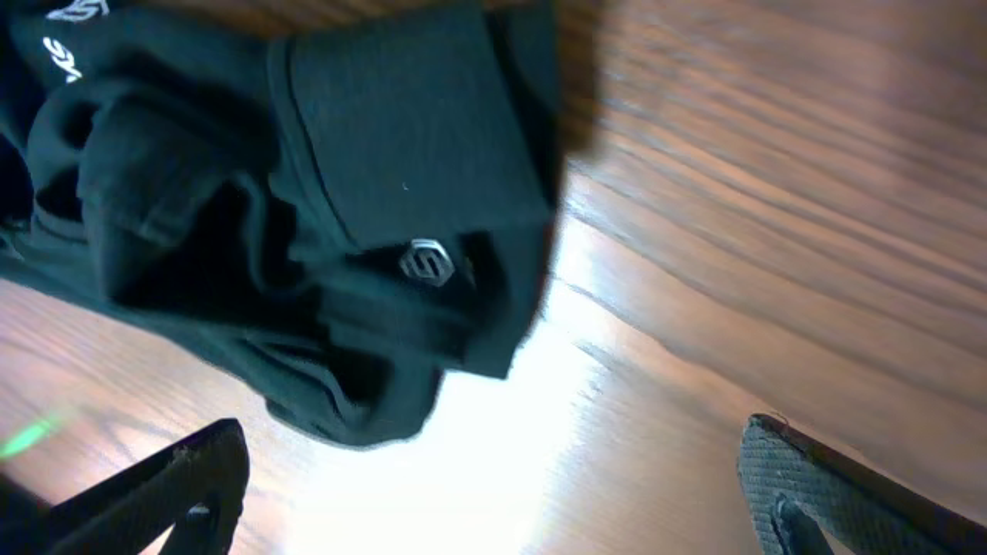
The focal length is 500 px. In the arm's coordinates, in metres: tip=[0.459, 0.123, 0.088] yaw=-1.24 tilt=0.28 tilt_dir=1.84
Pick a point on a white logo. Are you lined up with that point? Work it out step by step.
White logo: pixel (64, 59)
Going straight down, the gripper lands at: (565, 265)
Gap right in the picture ≈ -0.185 m
Gap up in the picture ≈ 0.070 m
Picture right, in the arm's axes = (cos(yaw), sin(yaw)) = (cos(-1.24), sin(-1.24)) = (0.325, -0.946)
Picture up, in the arm's axes = (-sin(yaw), cos(yaw)) = (0.946, 0.325)
Move = gap right · picture right + gap up · picture up = -0.185 · (0.325, -0.946) + 0.070 · (0.946, 0.325) = (0.006, 0.198) m
New position = tip + move = (0.459, 0.123) + (0.006, 0.198) = (0.465, 0.321) m
Length of the move = √(0.006² + 0.198²) = 0.198 m
Lined up (within 0.02 m)? 0.198 ≥ 0.02, so no
